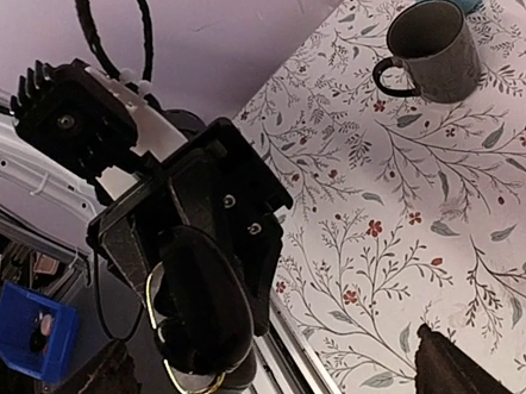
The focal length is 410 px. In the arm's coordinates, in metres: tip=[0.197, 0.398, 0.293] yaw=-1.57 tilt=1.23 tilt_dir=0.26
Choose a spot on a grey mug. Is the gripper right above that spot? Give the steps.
Grey mug: at (430, 42)
Going straight down, the gripper lands at: (481, 389)
Gap right in the image ~ 0.063 m (as if seen from straight overhead; perspective puts the point's pixel left of the landing spot)
Gap up in the image ~ 0.354 m
Image right, in the arm's axes = (cos(yaw), sin(yaw)) = (cos(-1.57), sin(-1.57)) = (0.001, -1.000)
Image up, in the arm's axes = (-sin(yaw), cos(yaw)) = (1.000, 0.001)
Move = gap right * image right + gap up * image up = 0.063 * (0.001, -1.000) + 0.354 * (1.000, 0.001) = (0.354, -0.063) m
New position = tip + move = (0.197, 0.398) + (0.354, -0.063) = (0.551, 0.335) m
Length of the move = sqrt(0.354**2 + (-0.063)**2) = 0.360 m
Lined up (within 0.02 m)? 0.360 >= 0.02, so no
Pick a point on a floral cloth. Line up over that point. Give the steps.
Floral cloth: at (438, 217)
Going straight down, the gripper lands at: (481, 389)
Gap right in the image ~ -0.003 m
Gap up in the image ~ 0.171 m
Image right, in the arm's axes = (cos(yaw), sin(yaw)) = (cos(-1.57), sin(-1.57)) = (0.001, -1.000)
Image up, in the arm's axes = (-sin(yaw), cos(yaw)) = (1.000, 0.001)
Move = gap right * image right + gap up * image up = -0.003 * (0.001, -1.000) + 0.171 * (1.000, 0.001) = (0.171, 0.003) m
New position = tip + move = (0.197, 0.398) + (0.171, 0.003) = (0.368, 0.401) m
Length of the move = sqrt(0.171**2 + 0.003**2) = 0.171 m
Lined up already (within 0.02 m)? 0.171 >= 0.02, so no
